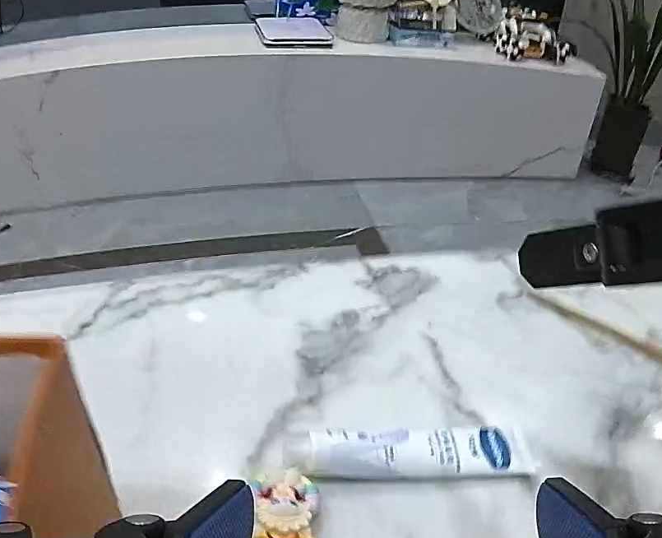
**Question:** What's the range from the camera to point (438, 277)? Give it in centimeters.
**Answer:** 43 centimeters

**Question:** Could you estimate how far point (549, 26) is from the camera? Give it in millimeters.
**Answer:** 1386 millimeters

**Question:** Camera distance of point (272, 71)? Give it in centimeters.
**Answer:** 119 centimeters

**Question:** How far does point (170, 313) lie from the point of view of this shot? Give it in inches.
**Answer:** 15 inches

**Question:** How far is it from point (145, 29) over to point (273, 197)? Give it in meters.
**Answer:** 0.51 meters

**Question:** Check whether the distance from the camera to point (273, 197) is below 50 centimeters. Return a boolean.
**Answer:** False

